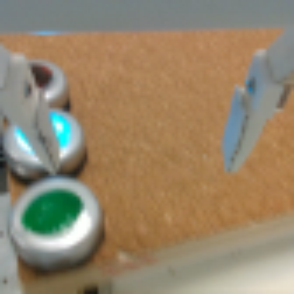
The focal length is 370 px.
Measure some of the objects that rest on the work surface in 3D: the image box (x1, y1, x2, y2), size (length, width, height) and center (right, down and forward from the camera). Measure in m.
1. green silver round button: [10, 178, 102, 270]; [0.063, 0.063, 0.037]; [-0.067, 0.061, 0.288] m

